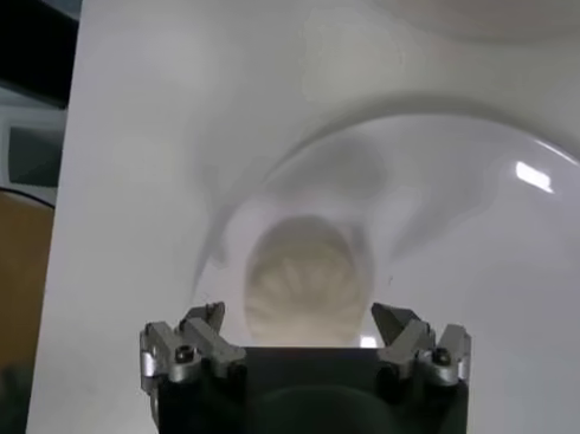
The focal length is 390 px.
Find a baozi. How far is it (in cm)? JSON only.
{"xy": [303, 285], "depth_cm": 25.1}
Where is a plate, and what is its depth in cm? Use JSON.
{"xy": [514, 272], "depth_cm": 26.6}
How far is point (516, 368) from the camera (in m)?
0.266
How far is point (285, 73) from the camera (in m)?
0.290
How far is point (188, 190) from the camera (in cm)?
28.9
